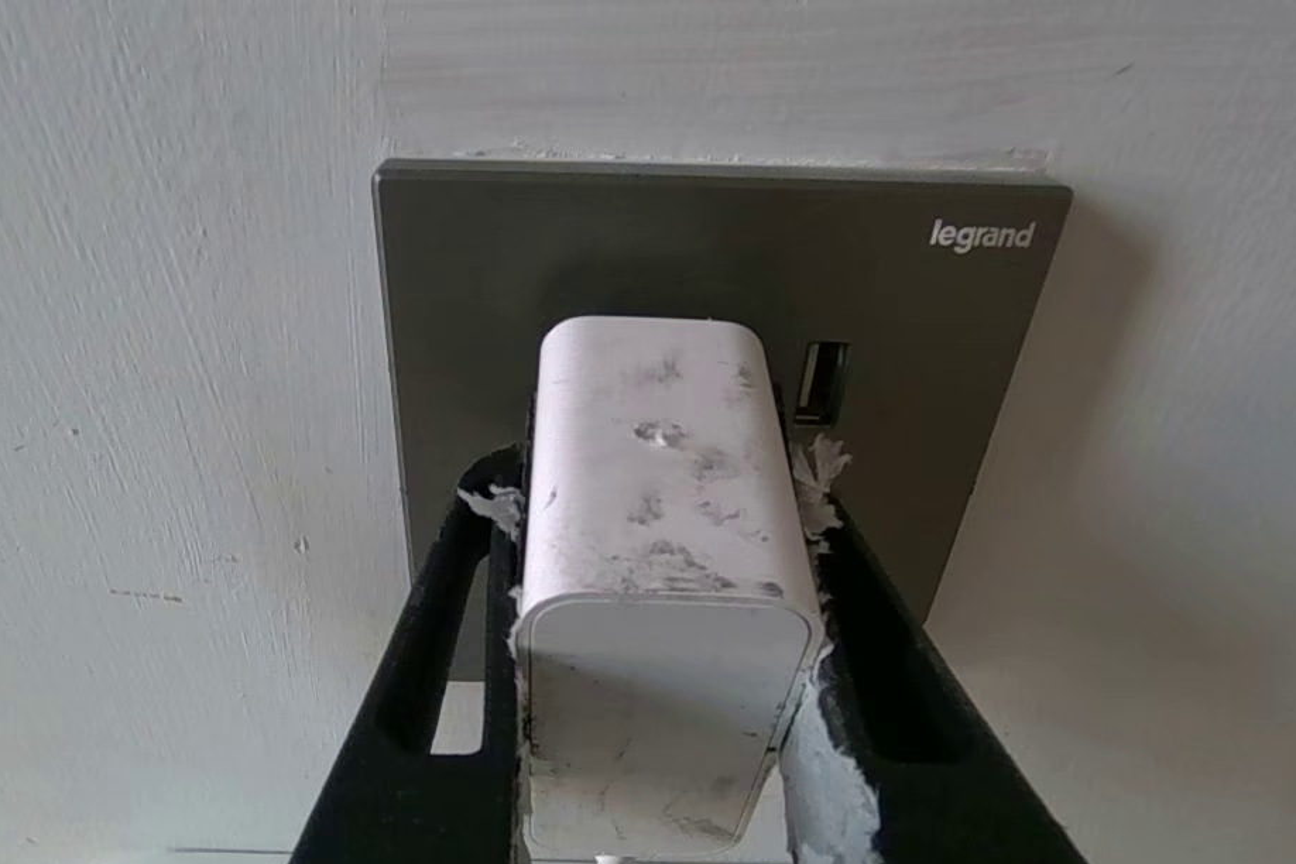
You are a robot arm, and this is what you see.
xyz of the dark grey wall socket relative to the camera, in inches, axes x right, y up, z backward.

(1.6, 1.3, -4.6)

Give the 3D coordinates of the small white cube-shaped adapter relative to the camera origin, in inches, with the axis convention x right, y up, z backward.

(0.4, -0.4, -3.4)

